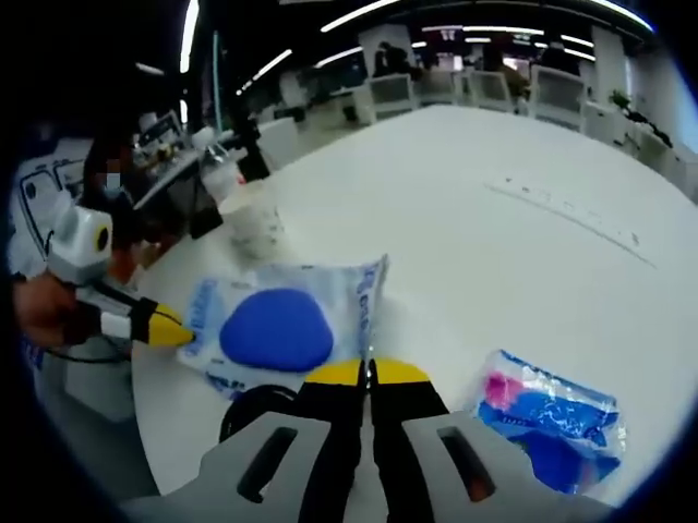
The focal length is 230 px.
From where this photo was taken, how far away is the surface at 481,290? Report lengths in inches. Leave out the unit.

6.8

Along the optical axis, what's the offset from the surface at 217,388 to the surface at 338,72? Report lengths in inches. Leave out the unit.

115.9

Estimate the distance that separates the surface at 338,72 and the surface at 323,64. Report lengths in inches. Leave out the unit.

12.7

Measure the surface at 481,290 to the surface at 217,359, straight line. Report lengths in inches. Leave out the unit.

9.5

